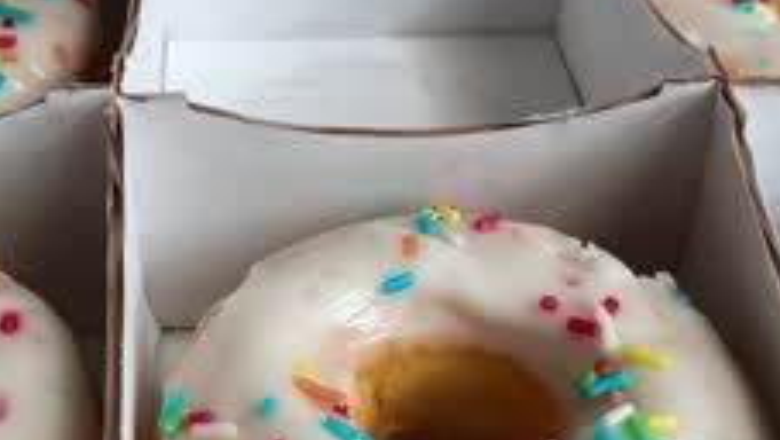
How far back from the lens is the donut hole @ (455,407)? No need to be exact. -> Close to 34 centimeters.
